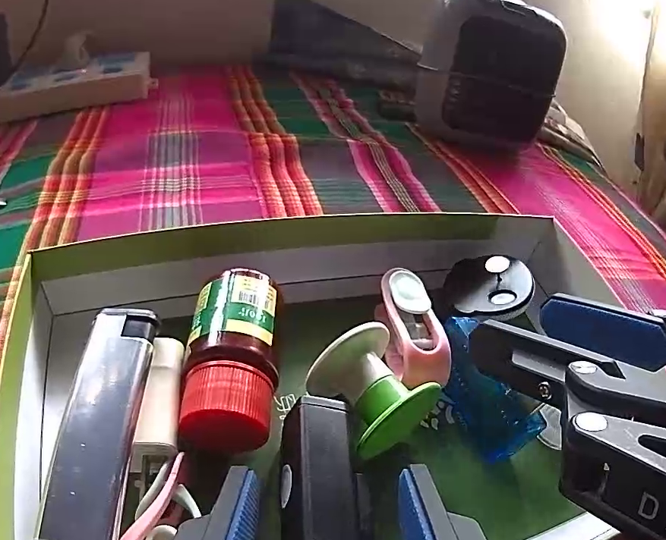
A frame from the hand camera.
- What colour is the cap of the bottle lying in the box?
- The bottle's cap is red.
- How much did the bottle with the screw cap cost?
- Can't tell from the photo
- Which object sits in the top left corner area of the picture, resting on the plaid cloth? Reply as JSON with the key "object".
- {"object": "power strip"}
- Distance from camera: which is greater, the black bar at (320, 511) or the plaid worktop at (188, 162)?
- The plaid worktop
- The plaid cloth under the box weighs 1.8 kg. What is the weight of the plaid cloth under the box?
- The plaid cloth weighs 1.8 kg.
